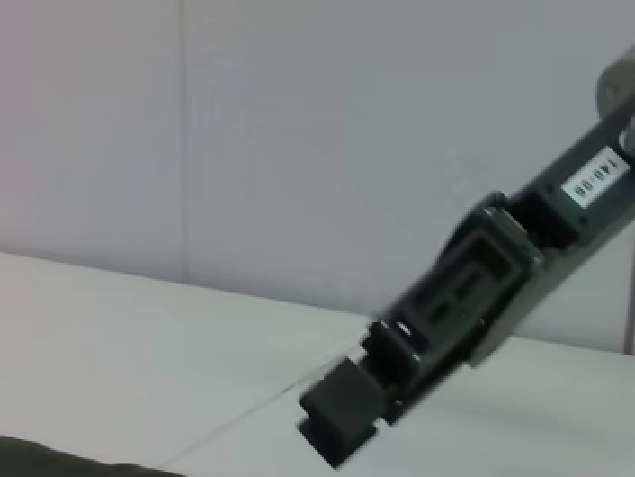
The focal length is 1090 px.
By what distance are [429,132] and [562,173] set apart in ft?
1.357

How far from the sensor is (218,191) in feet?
2.816

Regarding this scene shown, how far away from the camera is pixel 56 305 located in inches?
32.59

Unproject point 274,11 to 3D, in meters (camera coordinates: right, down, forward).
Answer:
(-0.031, -0.163, 0.805)

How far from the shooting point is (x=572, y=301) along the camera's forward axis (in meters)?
0.743

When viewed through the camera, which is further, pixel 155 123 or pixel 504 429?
pixel 155 123

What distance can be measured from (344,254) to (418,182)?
83 millimetres

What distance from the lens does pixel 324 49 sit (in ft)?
2.603

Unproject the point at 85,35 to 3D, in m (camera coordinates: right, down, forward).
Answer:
(-0.181, -0.159, 0.884)

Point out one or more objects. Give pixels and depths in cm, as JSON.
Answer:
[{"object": "grey wall", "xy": [166, 78], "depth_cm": 85.8}]

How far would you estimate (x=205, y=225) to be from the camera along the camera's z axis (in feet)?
2.853

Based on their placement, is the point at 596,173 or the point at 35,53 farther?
the point at 35,53

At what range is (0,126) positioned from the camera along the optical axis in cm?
94.1

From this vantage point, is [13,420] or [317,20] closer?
[13,420]

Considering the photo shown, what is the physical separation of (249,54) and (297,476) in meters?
0.379

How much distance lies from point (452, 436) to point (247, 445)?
4.40 inches

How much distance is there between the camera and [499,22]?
73.3 centimetres

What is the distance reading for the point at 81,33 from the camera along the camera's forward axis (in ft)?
2.902
